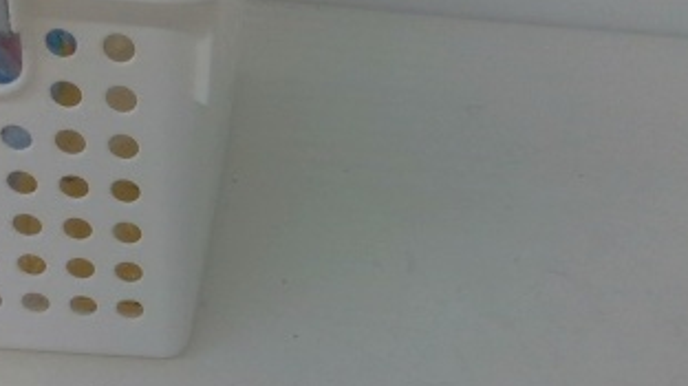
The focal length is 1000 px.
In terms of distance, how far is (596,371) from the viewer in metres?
0.356

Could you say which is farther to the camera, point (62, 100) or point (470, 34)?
point (470, 34)

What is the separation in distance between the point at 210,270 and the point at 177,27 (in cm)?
14.7

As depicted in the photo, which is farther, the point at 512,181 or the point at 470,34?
the point at 470,34

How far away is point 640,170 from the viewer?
1.571ft

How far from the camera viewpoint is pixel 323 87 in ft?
1.702

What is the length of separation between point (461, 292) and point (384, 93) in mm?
164

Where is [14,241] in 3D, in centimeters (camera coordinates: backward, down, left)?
(-31.0, 1.5, 10.3)

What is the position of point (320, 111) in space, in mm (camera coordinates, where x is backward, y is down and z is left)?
(-498, -41, 12)

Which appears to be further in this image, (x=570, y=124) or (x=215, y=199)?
(x=570, y=124)

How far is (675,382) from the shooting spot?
355 mm

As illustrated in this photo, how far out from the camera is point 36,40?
0.256 meters

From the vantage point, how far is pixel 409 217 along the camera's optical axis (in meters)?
0.427

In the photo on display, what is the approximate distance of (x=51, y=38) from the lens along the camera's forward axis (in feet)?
0.865

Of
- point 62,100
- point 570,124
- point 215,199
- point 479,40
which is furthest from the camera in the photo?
point 479,40

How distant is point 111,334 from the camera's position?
0.336m

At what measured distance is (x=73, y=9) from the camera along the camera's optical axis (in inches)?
9.80

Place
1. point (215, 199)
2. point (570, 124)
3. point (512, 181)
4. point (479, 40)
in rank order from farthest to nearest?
1. point (479, 40)
2. point (570, 124)
3. point (512, 181)
4. point (215, 199)

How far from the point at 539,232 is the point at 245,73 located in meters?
0.184

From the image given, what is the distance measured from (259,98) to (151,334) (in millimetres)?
192

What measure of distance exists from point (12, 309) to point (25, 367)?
0.067ft

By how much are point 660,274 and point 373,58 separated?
0.214 metres

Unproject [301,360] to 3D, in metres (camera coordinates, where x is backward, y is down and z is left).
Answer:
(-0.346, 0.059, 0.015)
